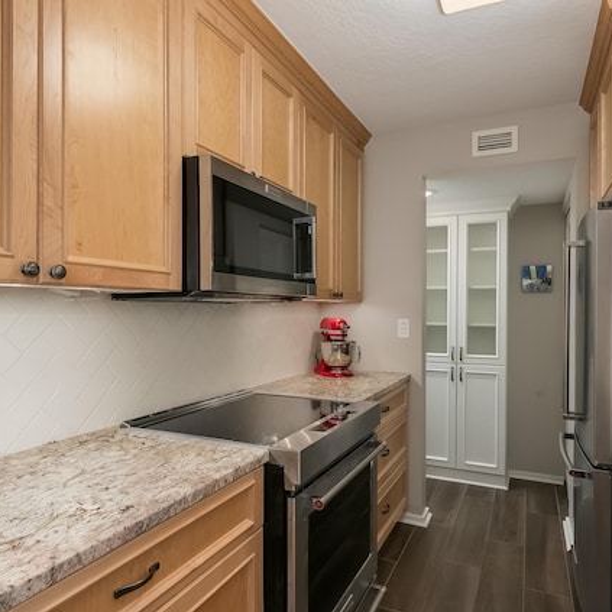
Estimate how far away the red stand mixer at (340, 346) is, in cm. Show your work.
Opposite edges: (337, 317), (337, 377)
Actual size ~ 36.5 cm
Size in pixels = 377 - 317 = 60 px
Focal length ~ 450 px
Depth = focal length * actual size / size in pixels = 450 * 36.5 / 60 = 273.8 cm
